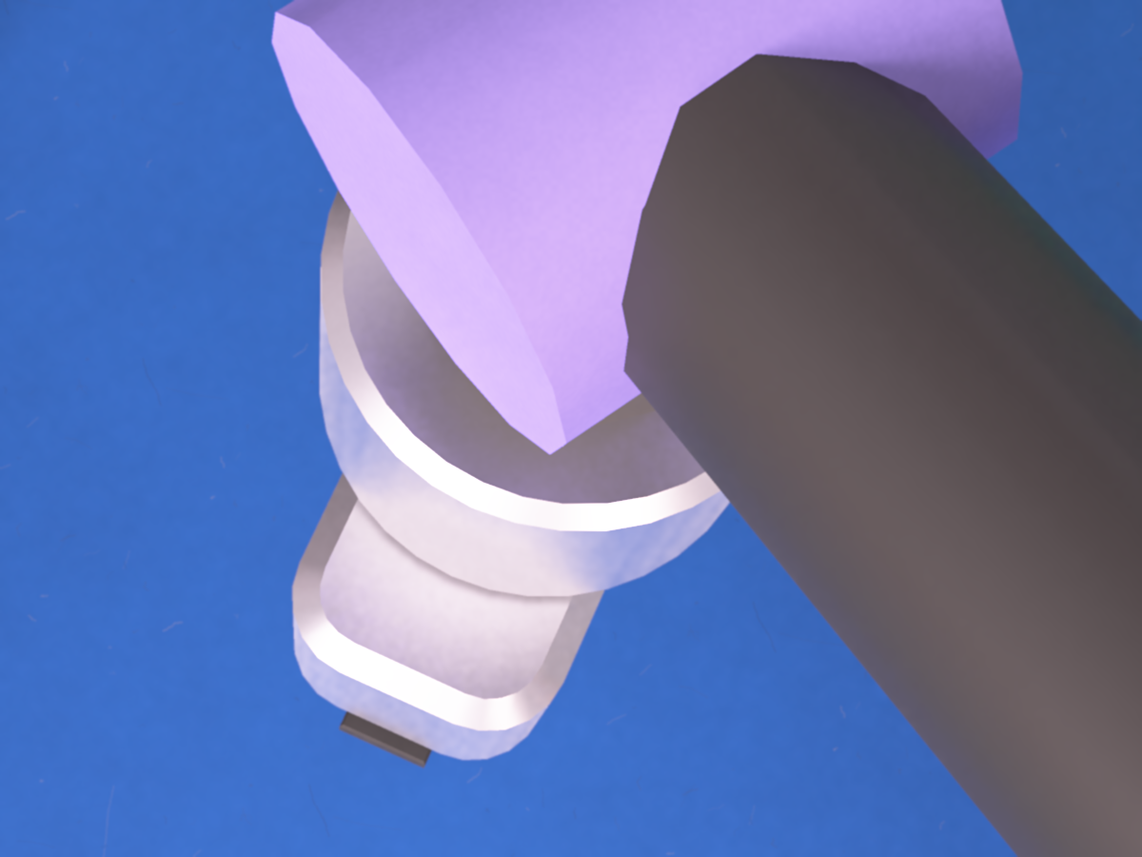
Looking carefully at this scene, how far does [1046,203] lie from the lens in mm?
1424

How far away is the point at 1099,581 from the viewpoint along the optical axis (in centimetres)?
22.8

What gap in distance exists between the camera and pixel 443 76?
0.839 feet

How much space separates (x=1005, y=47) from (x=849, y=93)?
0.02 m

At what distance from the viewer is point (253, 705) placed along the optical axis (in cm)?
133.5

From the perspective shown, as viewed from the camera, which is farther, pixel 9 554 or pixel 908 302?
pixel 9 554

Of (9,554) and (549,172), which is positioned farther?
(9,554)

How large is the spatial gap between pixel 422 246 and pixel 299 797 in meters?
1.07

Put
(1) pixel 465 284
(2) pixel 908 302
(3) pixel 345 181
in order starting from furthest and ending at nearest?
(3) pixel 345 181, (1) pixel 465 284, (2) pixel 908 302

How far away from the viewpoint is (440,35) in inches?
10.14

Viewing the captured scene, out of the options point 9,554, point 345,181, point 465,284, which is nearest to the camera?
point 465,284

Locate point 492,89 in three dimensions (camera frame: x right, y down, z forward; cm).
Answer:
(-0.8, -3.4, 25.6)

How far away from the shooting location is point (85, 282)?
140.3 cm

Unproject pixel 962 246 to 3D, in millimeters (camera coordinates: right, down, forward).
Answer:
(38, -18, 248)

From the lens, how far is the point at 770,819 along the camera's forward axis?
1321 mm

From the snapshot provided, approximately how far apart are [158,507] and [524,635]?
989 millimetres

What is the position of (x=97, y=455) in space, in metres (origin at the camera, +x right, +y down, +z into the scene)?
(-0.256, 0.015, 1.374)

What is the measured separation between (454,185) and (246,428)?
1139 millimetres

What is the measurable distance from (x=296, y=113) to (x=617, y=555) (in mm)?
1093

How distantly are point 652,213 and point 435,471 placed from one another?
97 millimetres

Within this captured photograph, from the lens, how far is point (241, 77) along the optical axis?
1.44 metres

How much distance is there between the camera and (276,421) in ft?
4.53
